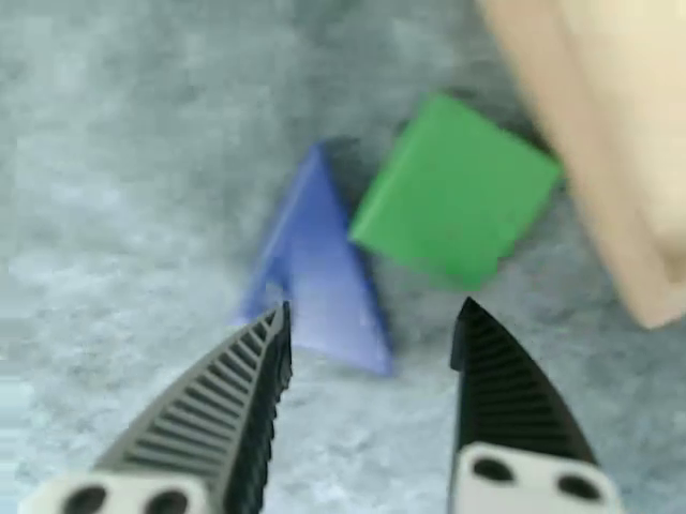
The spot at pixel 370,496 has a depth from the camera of 6.6 inches.
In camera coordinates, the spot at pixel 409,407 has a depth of 6.0 inches.
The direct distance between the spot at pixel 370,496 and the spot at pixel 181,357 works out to 3.2 inches.
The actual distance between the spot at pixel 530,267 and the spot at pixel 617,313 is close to 1.2 inches.
